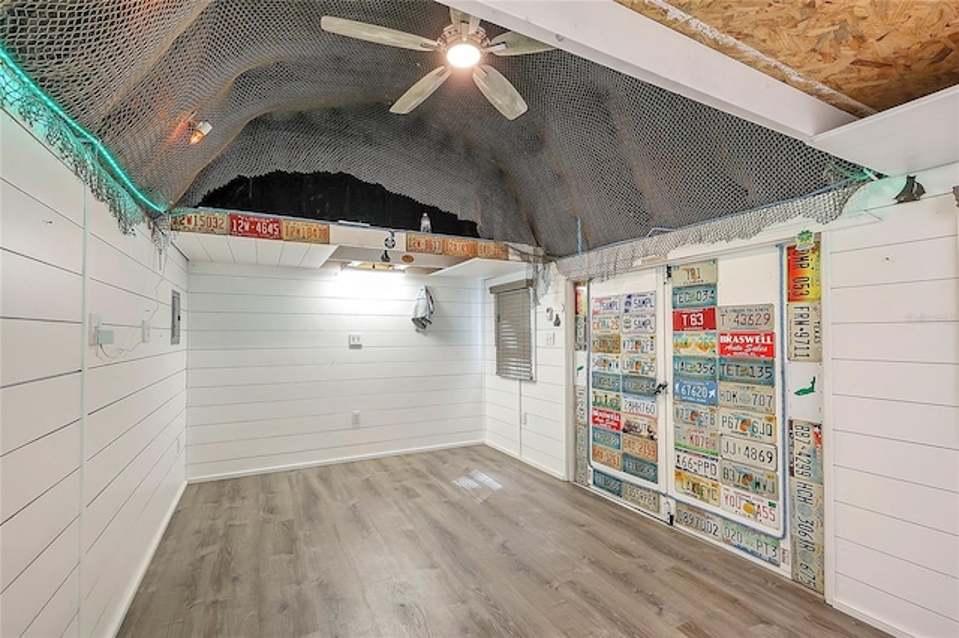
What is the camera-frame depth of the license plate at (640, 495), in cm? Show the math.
Opposite edges: (621, 490), (659, 504)
Actual span across the line of sight ≈ 30.8 cm
Apparent span = √((659 − 621)² + (504 − 490)²) = 40 px
Focal length ≈ 450 px
Depth = focal length × actual span ÷ apparent span = 450 × 30.8 ÷ 40 = 346.5 cm
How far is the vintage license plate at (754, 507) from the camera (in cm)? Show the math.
Opposite edges: (720, 498), (781, 517)
Actual span across the line of sight ≈ 37.5 cm
Apparent span = √((781 − 720)² + (517 − 498)²) = 64 px
Depth = focal length × actual span ÷ apparent span = 450 × 37.5 ÷ 64 = 263.7 cm
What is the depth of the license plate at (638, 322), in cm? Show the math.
Opposite edges: (621, 323), (656, 323)
Actual span across the line of sight ≈ 26.1 cm
Apparent span = 656 − 621 = 35 px
Depth = focal length × actual span ÷ apparent span = 450 × 26.1 ÷ 35 = 335.6 cm
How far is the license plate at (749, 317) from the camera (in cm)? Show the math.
Opposite edges: (717, 317), (774, 317)
Actual span across the line of sight ≈ 34.3 cm
Apparent span = 774 − 717 = 57 px
Depth = focal length × actual span ÷ apparent span = 450 × 34.3 ÷ 57 = 270.8 cm
